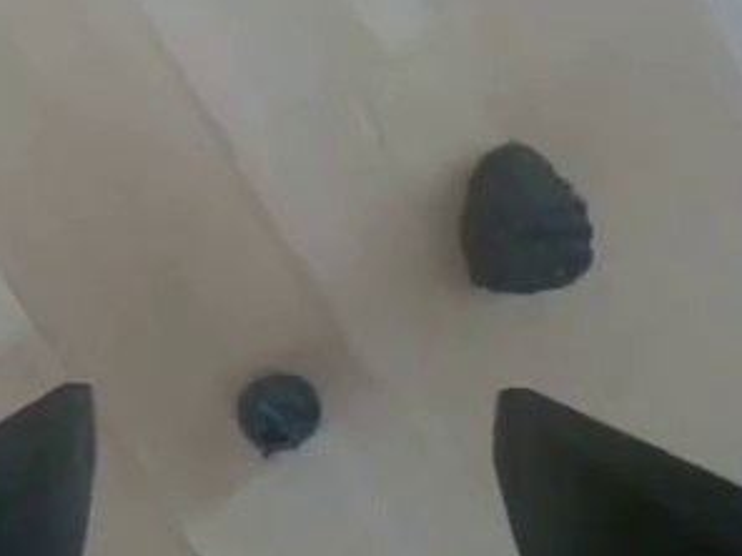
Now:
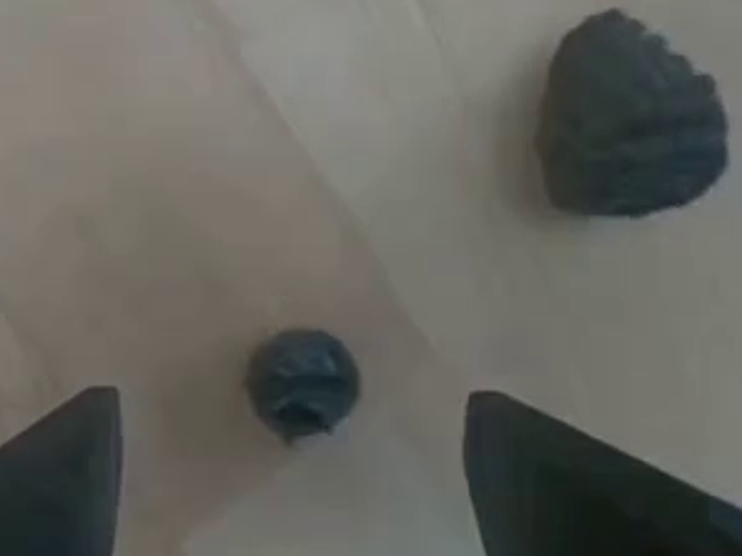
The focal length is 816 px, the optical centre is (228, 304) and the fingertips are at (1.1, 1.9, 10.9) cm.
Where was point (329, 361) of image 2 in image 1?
[298, 398]
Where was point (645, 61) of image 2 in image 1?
[537, 184]
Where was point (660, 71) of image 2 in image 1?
[548, 194]
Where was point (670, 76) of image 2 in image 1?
[555, 199]
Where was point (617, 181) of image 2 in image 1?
[514, 274]
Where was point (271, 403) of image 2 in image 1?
[254, 427]
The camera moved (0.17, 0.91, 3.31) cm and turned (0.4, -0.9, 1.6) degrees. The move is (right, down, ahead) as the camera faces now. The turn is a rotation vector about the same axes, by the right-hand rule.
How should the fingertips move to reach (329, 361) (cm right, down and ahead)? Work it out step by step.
Same point in image 1: (298, 398)
Lens distortion: small
Corrected for the turn = (298, 398) rotated by (-0.4, 0.9, -1.6) degrees = (314, 402)
Parallax in y = 402 − 361 = 41 px
Pixels from centre = 402 − 304 = 98 px
Depth = (focal length × move down − pixels from centre × move ahead) / parallax = (816 × 0.91 − 98 × 3.31) / 41 = (742.56 − 324.38) / 41 = 418.18 / 41 = 10.2 cm
Right of the camera = (x − centre x) × depth / focal length = (329 − 228) × 10.2 / 816 = 1.3 cm
Down from the camera = (y − centre y) × depth / focal length = (361 − 304) × 10.2 / 816 = 0.7 cm
Offset = (right, down, depth) − fingertips = (1.3, 0.7, 10.2) − (1.1, 1.9, 10.9) = (0.2, -1.2, -0.7) cm
Would the fingertips close on that exact spot? maybe
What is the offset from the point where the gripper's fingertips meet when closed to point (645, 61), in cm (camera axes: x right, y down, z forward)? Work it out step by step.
Same point in image 1: (537, 184)
Lens distortion: small
Corrected for the turn = (537, 184) rotated by (-0.4, 0.9, -1.6) degrees = (548, 180)
Parallax in y = 180 − 61 = 119 px
Pixels from centre = 180 − 304 = -124 px
Depth = (focal length × move down − pixels from centre × move ahead) / parallax = (816 × 0.91 − (-124) × 3.31) / 119 = (742.56 − (-410.44)) / 119 = 1153 / 119 = 9.7 cm
Right of the camera = (x − centre x) × depth / focal length = (645 − 228) × 9.7 / 816 = 5.0 cm
Down from the camera = (y − centre y) × depth / focal length = (61 − 304) × 9.7 / 816 = -2.9 cm
Offset = (right, down, depth) − fingertips = (5.0, -2.9, 9.7) − (1.1, 1.9, 10.9) = (3.9, -4.8, -1.2) cm
Would the fingertips close on that exact spot? no
